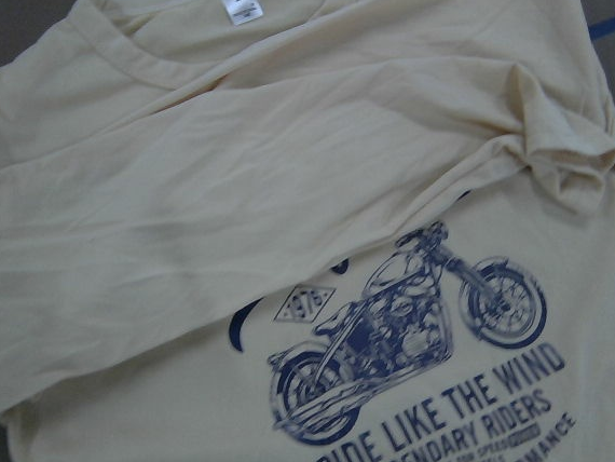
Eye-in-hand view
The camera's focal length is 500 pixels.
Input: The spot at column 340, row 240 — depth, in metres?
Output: Roughly 0.297 m.
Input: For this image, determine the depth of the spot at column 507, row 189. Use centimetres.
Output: Roughly 30.9 cm from the viewpoint.
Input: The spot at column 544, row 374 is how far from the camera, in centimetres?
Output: Roughly 28.9 cm from the viewpoint.
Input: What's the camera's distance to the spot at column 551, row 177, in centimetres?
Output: Close to 31.6 cm.
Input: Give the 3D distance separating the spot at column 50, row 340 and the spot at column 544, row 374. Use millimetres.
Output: Around 278 mm.
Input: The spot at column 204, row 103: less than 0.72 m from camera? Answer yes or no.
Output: yes
